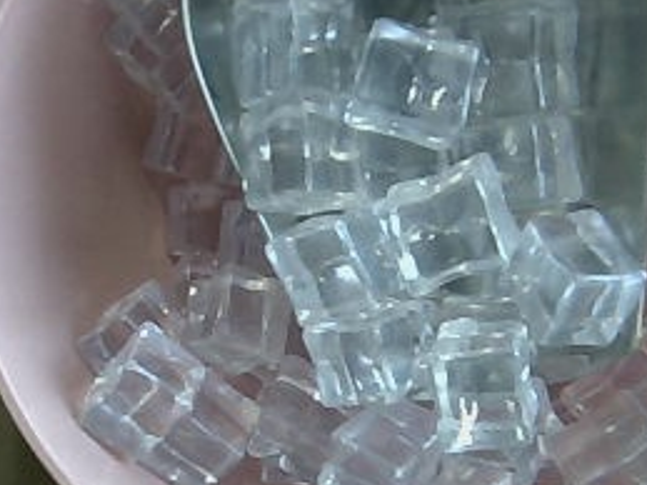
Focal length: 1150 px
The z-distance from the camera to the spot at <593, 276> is 26 centimetres.
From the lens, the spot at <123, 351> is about 29 centimetres away.
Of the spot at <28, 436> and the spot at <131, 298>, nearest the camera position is the spot at <28, 436>.
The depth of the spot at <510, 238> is 26 centimetres.
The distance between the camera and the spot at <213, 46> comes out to 27 centimetres.
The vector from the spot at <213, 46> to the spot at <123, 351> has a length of 8 centimetres.
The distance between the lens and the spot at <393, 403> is 27 centimetres.
